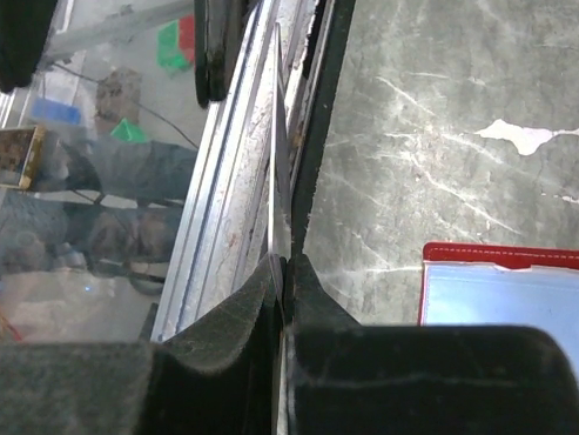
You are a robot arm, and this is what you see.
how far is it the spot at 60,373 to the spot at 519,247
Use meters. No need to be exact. 0.23
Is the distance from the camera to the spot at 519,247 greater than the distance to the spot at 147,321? No.
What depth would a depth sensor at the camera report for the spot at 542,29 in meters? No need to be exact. 0.25
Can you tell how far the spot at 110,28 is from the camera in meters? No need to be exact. 0.55
